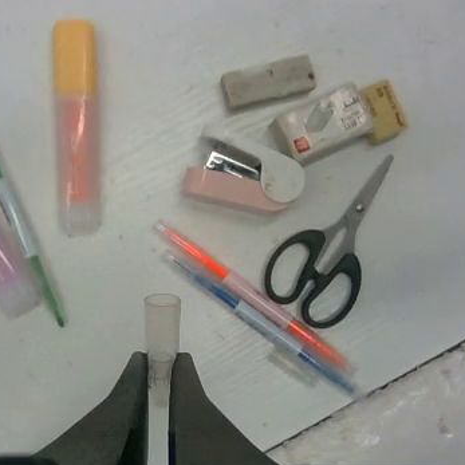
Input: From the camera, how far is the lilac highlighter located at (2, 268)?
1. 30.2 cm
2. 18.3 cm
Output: 1
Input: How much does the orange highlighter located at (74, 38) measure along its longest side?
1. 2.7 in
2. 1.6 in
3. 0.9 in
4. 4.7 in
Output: 4
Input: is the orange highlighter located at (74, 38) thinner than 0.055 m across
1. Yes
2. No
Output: 1
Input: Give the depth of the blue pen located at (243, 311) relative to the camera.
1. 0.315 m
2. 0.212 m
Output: 1
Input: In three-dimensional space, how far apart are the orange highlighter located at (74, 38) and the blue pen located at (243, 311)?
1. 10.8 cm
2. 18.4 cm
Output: 2
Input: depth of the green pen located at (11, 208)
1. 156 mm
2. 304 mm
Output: 2
